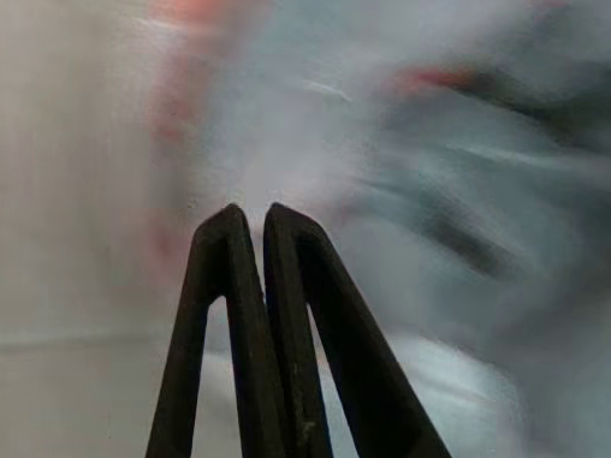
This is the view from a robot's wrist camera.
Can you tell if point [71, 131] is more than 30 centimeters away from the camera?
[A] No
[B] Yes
[B]
